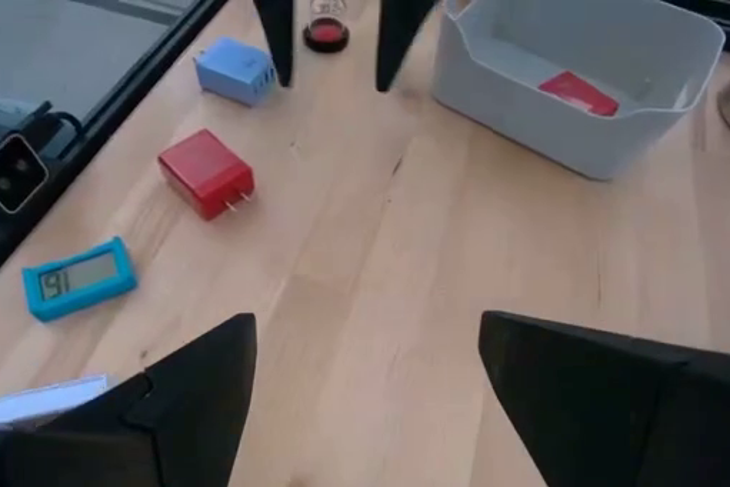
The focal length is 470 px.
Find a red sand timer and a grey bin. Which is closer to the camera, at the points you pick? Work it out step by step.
Red sand timer: pixel (325, 30), depth ≈ 45.3 cm
Grey bin: pixel (636, 44), depth ≈ 40.8 cm
Compare the depths: 40.8 < 45.3
Closer: grey bin
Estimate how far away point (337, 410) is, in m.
0.274
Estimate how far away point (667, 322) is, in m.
0.315
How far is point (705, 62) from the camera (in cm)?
35.2
